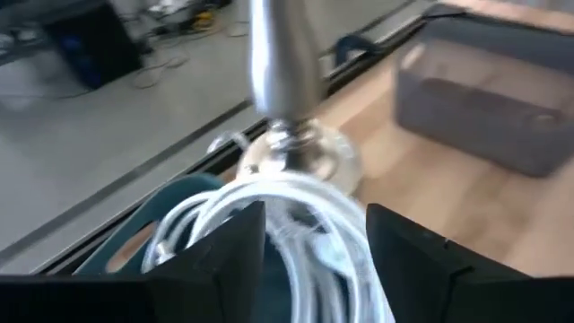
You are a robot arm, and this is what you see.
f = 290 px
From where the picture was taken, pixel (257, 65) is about 0.20m away.
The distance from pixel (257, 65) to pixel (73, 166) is 1.91m.
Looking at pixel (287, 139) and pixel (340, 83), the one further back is pixel (340, 83).
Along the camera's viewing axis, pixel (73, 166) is 1.66m out.
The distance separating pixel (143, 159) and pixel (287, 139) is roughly 1.60m.
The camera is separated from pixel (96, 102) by 2.06m.
